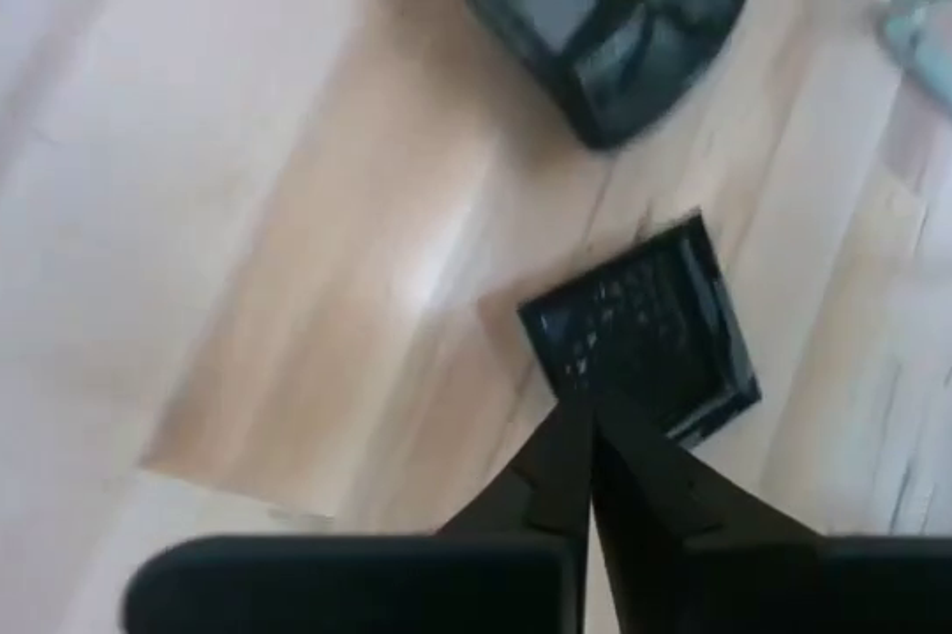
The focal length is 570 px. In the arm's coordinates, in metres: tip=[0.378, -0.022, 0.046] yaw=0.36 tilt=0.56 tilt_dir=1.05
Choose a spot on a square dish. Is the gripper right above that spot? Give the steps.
Square dish: pixel (642, 346)
Spot straight below the gripper: (494, 389)
Error right in the image ≈ 0.045 m
Error up in the image ≈ 0.012 m
Image right, in the arm's axes = (cos(yaw), sin(yaw)) = (cos(0.36), sin(0.36)) = (0.936, 0.352)
Image up, in the arm's axes = (-sin(yaw), cos(yaw)) = (-0.352, 0.936)
Move = error right × image right + error up × image up = 0.045 × (0.936, 0.352) + 0.012 × (-0.352, 0.936) = (0.038, 0.027) m
Goal = tip + move = (0.378, -0.022) + (0.038, 0.027) = (0.416, 0.005) m
Length of the move = √(0.038² + 0.027²) = 0.047 m
Lined up (within 0.02 m)? 0.047 ≥ 0.02, so no
